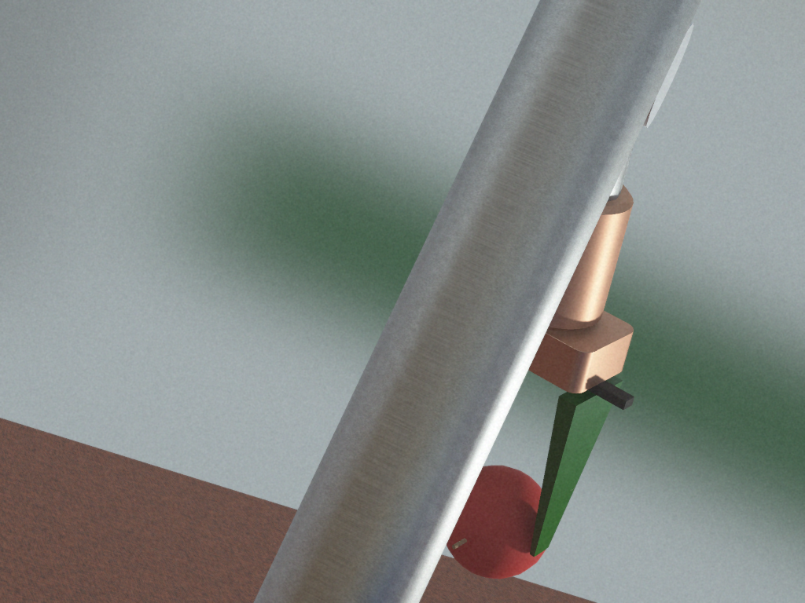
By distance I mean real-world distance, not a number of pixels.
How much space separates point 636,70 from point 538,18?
0.102 feet

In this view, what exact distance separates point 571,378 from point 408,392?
0.391 meters

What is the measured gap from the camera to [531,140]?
432 millimetres

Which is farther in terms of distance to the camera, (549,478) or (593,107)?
(549,478)

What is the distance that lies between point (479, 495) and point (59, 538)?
3.236m

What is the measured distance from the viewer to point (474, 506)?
0.882 meters

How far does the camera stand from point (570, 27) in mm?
435

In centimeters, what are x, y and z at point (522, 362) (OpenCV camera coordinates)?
(3.2, 1.6, 43.8)

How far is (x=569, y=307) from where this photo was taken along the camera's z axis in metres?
0.808

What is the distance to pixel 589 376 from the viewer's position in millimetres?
814

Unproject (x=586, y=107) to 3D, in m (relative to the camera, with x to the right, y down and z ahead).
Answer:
(0.049, -0.052, 0.432)

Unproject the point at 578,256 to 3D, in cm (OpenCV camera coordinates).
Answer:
(4.8, -1.2, 44.2)

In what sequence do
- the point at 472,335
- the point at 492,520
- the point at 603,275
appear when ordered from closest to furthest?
the point at 472,335
the point at 603,275
the point at 492,520

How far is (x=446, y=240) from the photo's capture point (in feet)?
1.431

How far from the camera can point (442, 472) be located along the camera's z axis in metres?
0.429

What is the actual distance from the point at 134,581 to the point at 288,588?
3568mm

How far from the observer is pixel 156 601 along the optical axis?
3825mm

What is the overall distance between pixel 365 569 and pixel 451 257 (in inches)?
3.37

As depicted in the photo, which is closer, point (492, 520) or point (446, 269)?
point (446, 269)

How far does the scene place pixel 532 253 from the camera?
0.430m

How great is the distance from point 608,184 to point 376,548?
116 mm

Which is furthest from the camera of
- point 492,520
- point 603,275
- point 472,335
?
point 492,520
